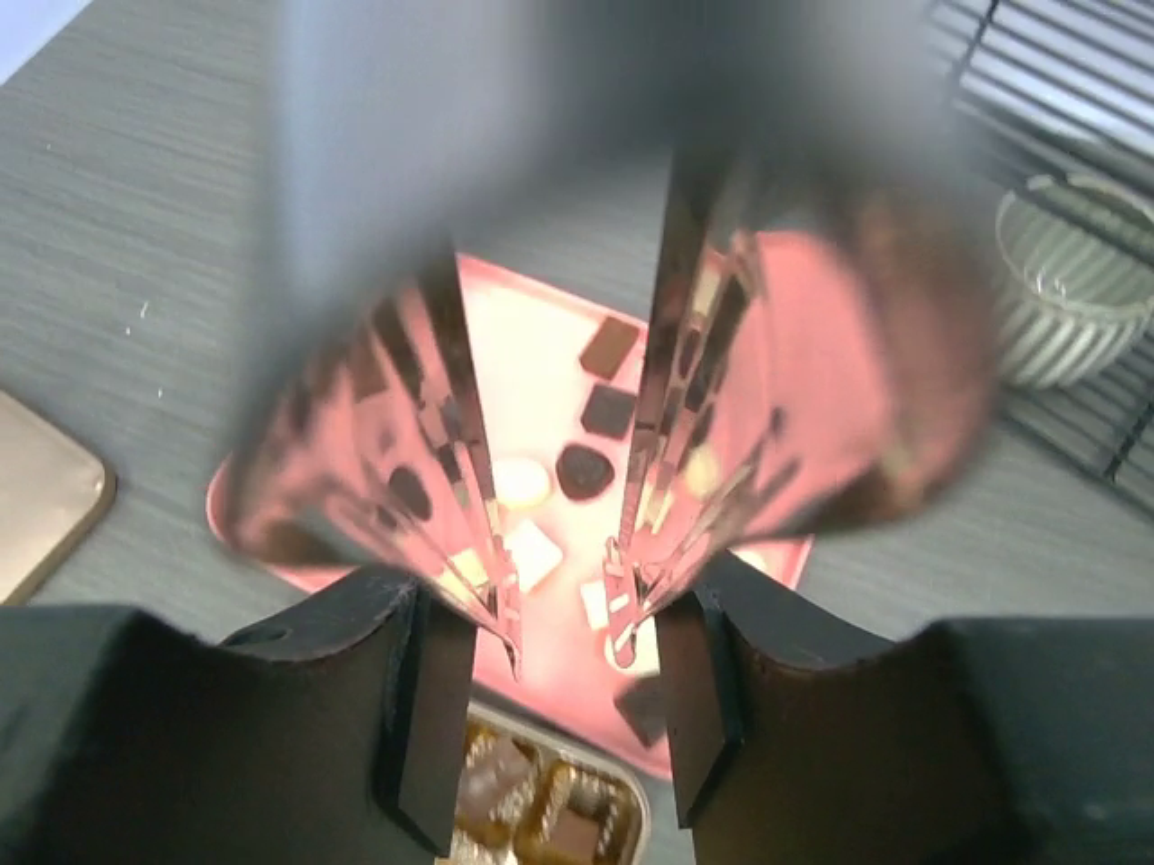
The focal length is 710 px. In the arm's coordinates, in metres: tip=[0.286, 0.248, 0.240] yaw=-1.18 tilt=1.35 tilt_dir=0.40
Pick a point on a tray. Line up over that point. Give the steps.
Tray: at (570, 685)
Going straight down, the gripper lands at: (599, 676)
Offset right in the image ≈ -0.015 m
Offset up in the image ≈ -0.005 m
Image right, in the arm's axes = (cos(yaw), sin(yaw)) = (cos(-1.18), sin(-1.18)) = (0.381, -0.925)
Image up, in the arm's axes = (-sin(yaw), cos(yaw)) = (0.925, 0.381)
Move = offset right × image right + offset up × image up = -0.015 × (0.381, -0.925) + (-0.005) × (0.925, 0.381) = (-0.010, 0.012) m
Goal = tip + move = (0.286, 0.248) + (-0.010, 0.012) = (0.276, 0.260) m
Length of the move = √((-0.010)² + 0.012²) = 0.016 m
Already lined up (within 0.02 m)? 0.016 < 0.02, so yes
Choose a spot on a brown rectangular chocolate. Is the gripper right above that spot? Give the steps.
Brown rectangular chocolate: at (603, 359)
Going straight down, the gripper lands at: (599, 676)
Offset right in the image ≈ 0.003 m
Offset up in the image ≈ 0.176 m
Image right, in the arm's axes = (cos(yaw), sin(yaw)) = (cos(-1.18), sin(-1.18)) = (0.381, -0.925)
Image up, in the arm's axes = (-sin(yaw), cos(yaw)) = (0.925, 0.381)
Move = offset right × image right + offset up × image up = 0.003 × (0.381, -0.925) + 0.176 × (0.925, 0.381) = (0.164, 0.064) m
Goal = tip + move = (0.286, 0.248) + (0.164, 0.064) = (0.450, 0.312) m
Length of the move = √(0.164² + 0.064²) = 0.176 m
Lined up (within 0.02 m)? 0.176 ≥ 0.02, so no
